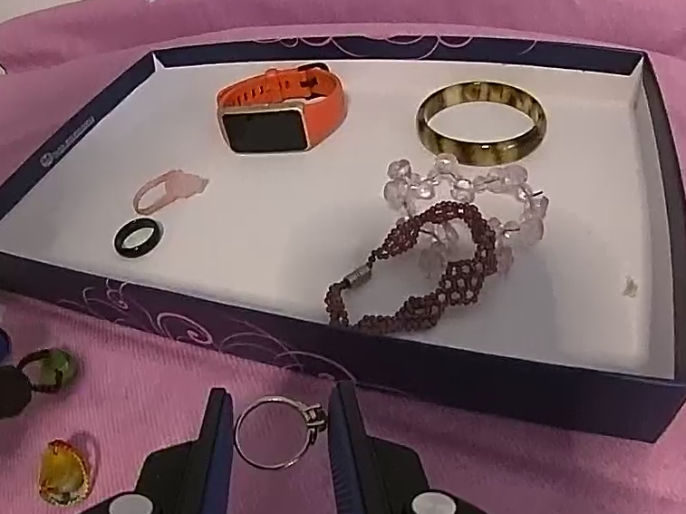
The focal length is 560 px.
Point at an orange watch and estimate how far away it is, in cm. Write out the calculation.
Location: (275, 108)
Endpoints: (219, 119), (346, 101)
Size in pixels = √((346 − 219)² + (119 − 101)²) = 128 px
True size ≈ 6.2 cm
Depth = focal length × true size / size in pixels = 560 × 6.2 / 128 = 27.1 cm
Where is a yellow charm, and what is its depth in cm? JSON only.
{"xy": [64, 477], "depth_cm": 15.9}
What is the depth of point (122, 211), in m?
0.266
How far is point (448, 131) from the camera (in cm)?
24.7
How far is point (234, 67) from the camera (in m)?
0.323
